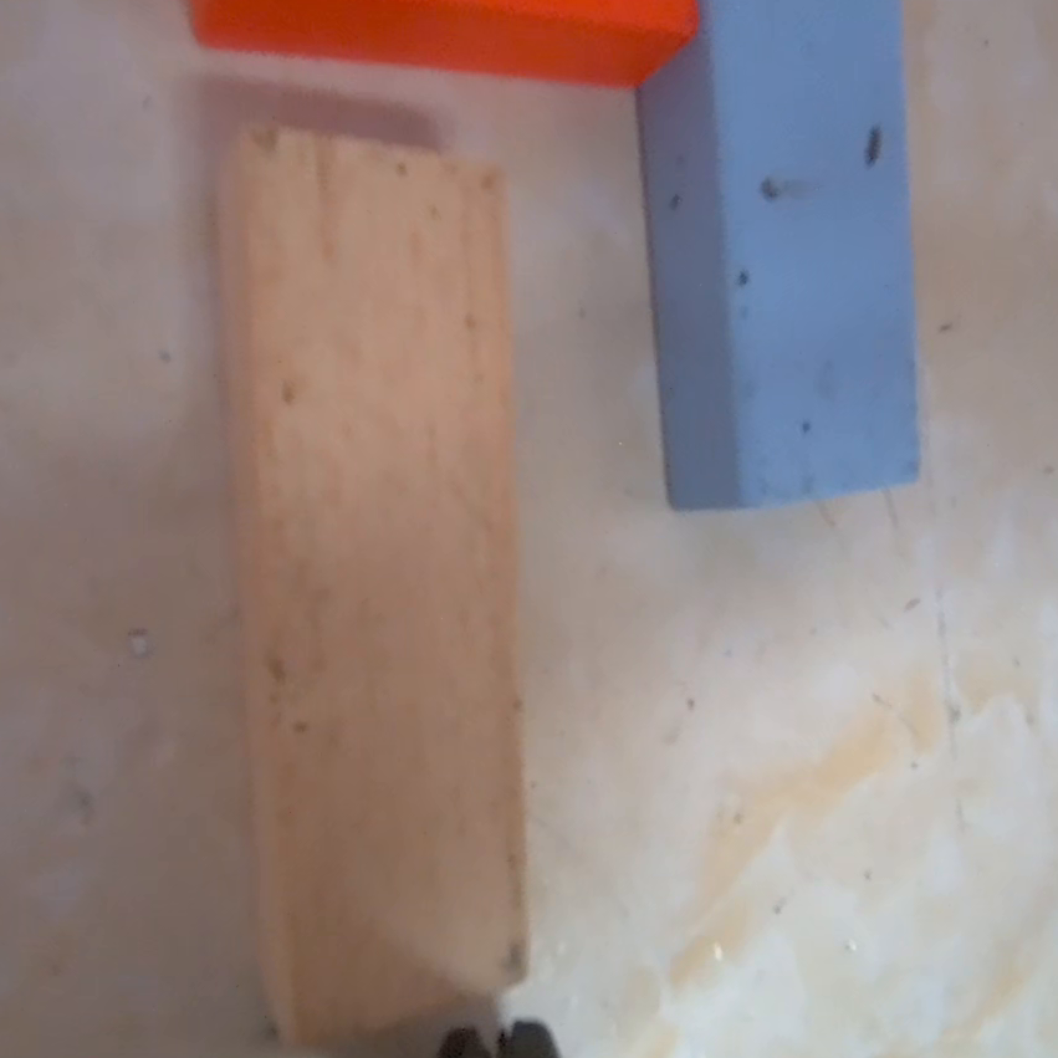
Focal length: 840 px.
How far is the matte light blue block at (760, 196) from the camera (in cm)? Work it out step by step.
True size ≈ 3.1 cm
Opposite edges: (645, 202), (909, 189)
Apparent size = sqrt((909 - 645)^2 + (202 - 189)^2) = 264 px
Distance = focal length * true size / apparent size = 840 * 3.1 / 264 = 9.9 cm
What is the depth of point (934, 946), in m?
0.133
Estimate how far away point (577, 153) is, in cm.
9.7
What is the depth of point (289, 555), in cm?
7.2
